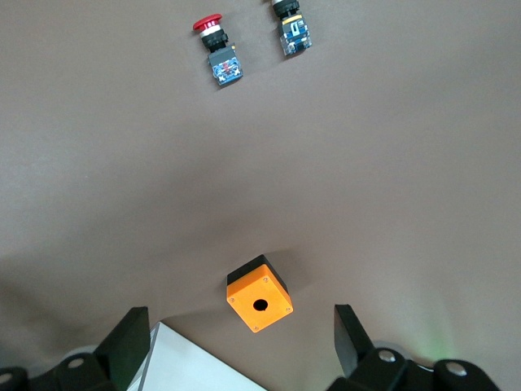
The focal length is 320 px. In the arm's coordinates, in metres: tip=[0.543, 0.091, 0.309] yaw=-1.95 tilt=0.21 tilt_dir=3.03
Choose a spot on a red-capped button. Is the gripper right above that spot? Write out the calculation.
Red-capped button: pixel (210, 20)
Where the gripper would land: (240, 171)
Offset right in the picture: about -0.029 m
Offset up in the picture: about 0.191 m
Picture right, in the arm's axes = (cos(yaw), sin(yaw)) = (cos(-1.95), sin(-1.95)) = (-0.370, -0.929)
Picture up, in the arm's axes = (-sin(yaw), cos(yaw)) = (0.929, -0.370)
Move = offset right * picture right + offset up * picture up = -0.029 * (-0.370, -0.929) + 0.191 * (0.929, -0.370) = (0.188, -0.044) m
Target = tip + move = (0.543, 0.091) + (0.188, -0.044) = (0.731, 0.047) m
Length of the move = sqrt(0.188^2 + (-0.044)^2) = 0.193 m
Lined up (within 0.02 m)? 0.193 >= 0.02, so no
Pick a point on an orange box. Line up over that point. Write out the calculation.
Orange box: pixel (257, 295)
Where the gripper would land: (240, 171)
Offset right in the picture: about 0.019 m
Offset up in the picture: about -0.172 m
Picture right, in the arm's axes = (cos(yaw), sin(yaw)) = (cos(-1.95), sin(-1.95)) = (-0.370, -0.929)
Picture up, in the arm's axes = (-sin(yaw), cos(yaw)) = (0.929, -0.370)
Move = offset right * picture right + offset up * picture up = 0.019 * (-0.370, -0.929) + (-0.172) * (0.929, -0.370) = (-0.167, 0.046) m
Target = tip + move = (0.543, 0.091) + (-0.167, 0.046) = (0.376, 0.137) m
Length of the move = sqrt((-0.167)^2 + 0.046^2) = 0.173 m
Already lined up (within 0.02 m)? 0.173 >= 0.02, so no
